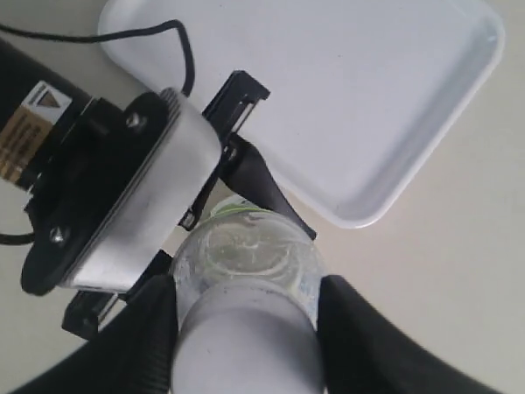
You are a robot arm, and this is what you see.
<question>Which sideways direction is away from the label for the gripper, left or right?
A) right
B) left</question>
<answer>A</answer>
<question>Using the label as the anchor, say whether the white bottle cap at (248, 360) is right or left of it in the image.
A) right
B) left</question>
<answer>A</answer>
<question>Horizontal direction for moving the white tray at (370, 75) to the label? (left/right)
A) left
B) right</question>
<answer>A</answer>
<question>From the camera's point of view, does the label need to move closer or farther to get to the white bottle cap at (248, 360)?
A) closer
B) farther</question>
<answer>A</answer>
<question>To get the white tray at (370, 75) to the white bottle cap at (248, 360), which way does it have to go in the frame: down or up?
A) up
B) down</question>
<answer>B</answer>
